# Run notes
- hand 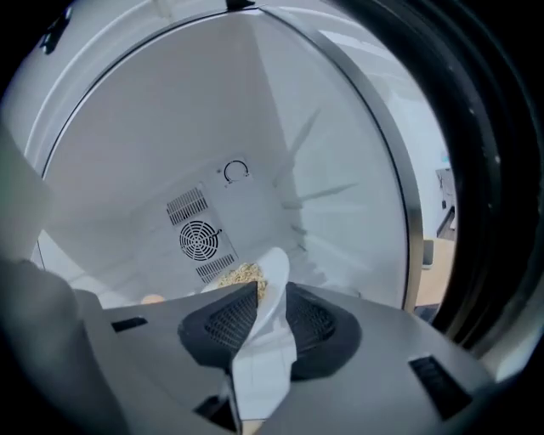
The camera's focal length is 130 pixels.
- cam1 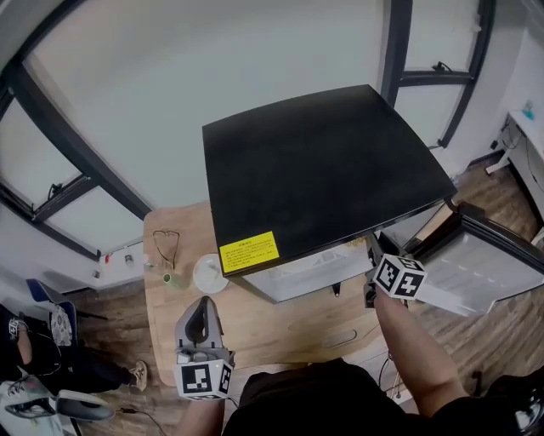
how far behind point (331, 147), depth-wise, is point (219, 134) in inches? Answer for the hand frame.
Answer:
5.7
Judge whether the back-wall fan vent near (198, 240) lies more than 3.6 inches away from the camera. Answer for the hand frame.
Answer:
Yes
